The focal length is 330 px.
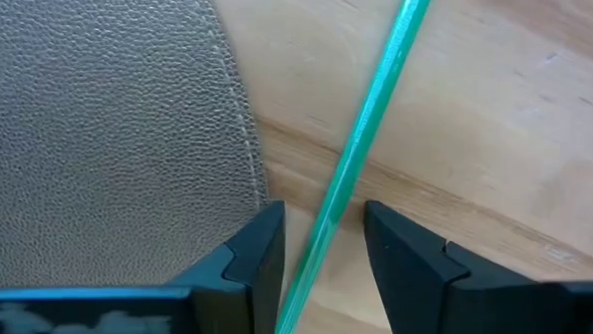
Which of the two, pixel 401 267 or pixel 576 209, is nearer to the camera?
pixel 401 267

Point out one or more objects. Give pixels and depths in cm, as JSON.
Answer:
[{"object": "thin teal utensil", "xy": [368, 134], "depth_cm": 10.1}]

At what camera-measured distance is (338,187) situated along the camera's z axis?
106 mm

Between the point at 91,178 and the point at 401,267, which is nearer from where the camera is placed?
the point at 401,267

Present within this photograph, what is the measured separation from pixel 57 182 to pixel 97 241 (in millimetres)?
23

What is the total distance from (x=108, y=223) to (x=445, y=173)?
112 millimetres

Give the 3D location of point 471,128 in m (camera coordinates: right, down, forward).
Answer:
(0.054, -0.012, 0.100)

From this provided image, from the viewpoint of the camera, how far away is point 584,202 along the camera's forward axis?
0.349 feet

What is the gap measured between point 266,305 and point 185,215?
0.160 ft

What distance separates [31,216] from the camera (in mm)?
109

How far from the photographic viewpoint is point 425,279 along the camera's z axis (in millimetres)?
68

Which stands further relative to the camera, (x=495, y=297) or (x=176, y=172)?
(x=176, y=172)

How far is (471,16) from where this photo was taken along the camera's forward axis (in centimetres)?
9.0

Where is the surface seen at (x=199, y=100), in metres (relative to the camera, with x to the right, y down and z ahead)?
(-0.028, -0.019, 0.096)

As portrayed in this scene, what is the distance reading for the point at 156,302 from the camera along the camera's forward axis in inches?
1.33

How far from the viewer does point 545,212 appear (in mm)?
108

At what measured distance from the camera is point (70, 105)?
0.321ft
